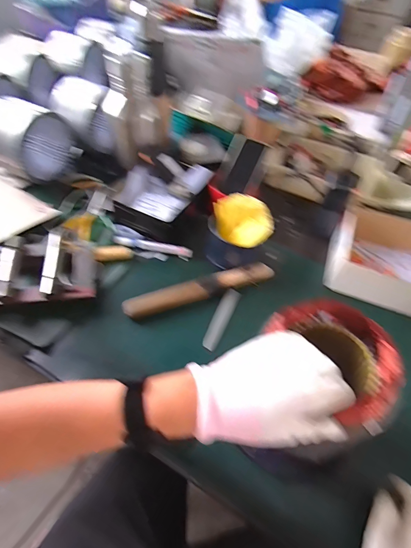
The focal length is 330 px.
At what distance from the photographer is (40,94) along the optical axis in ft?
3.04

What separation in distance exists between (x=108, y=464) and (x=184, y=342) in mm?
249

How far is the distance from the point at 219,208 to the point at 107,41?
0.87 metres

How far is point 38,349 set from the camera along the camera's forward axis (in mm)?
509

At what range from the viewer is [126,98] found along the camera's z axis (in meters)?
0.72

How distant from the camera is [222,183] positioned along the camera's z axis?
75.2 cm

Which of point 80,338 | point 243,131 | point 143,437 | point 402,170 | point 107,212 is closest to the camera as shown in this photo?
point 143,437

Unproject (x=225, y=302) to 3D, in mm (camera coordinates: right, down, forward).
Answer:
(36, 52, 592)

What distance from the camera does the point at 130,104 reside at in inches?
28.47

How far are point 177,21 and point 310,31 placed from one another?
2.037 feet

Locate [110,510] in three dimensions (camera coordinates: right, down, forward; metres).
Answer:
(-0.149, 0.372, 0.498)

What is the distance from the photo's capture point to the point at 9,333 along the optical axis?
0.50m

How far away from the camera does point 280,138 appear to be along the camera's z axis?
90.2 centimetres

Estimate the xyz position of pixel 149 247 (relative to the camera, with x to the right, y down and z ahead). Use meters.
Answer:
(-0.111, -0.052, 0.654)

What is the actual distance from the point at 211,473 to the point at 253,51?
876mm

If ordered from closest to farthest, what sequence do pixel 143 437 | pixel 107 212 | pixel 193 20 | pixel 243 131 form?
pixel 143 437, pixel 107 212, pixel 243 131, pixel 193 20

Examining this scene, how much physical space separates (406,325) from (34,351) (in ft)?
2.11

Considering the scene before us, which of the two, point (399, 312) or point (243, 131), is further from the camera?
point (243, 131)

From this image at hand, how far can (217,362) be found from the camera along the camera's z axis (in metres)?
0.33

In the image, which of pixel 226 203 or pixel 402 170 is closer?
pixel 226 203

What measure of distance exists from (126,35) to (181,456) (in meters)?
1.28

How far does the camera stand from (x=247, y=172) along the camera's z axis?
2.484ft

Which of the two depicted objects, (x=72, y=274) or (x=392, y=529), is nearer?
(x=392, y=529)
